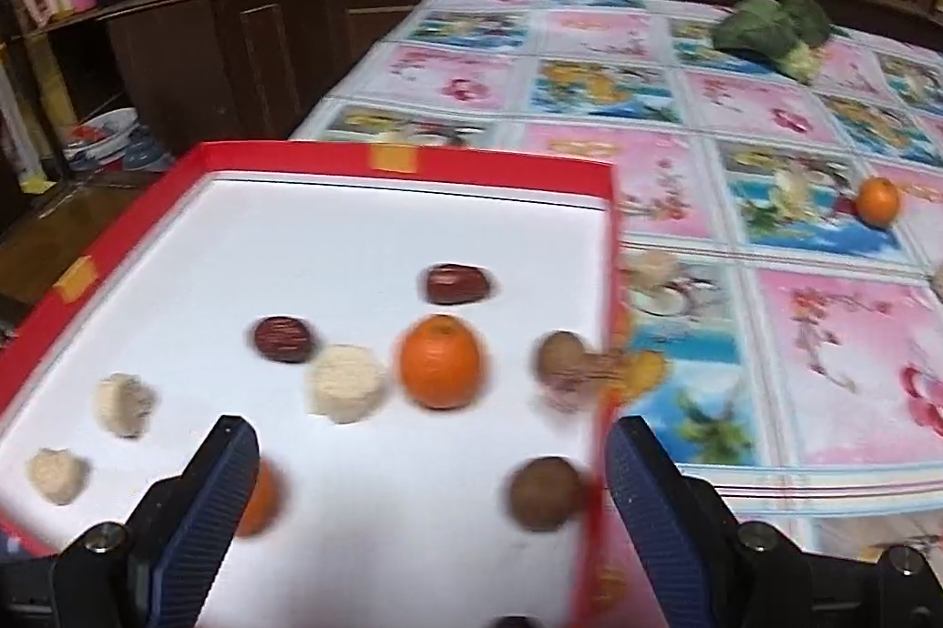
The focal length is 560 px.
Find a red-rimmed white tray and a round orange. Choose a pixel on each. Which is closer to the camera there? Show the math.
Red-rimmed white tray: at (389, 563), depth ≈ 16.2 cm
Round orange: at (439, 358), depth ≈ 19.2 cm
Comparison: 16.2 < 19.2
Answer: red-rimmed white tray
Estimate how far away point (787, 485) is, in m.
0.174
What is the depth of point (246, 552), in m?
0.166
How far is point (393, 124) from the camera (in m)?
0.417
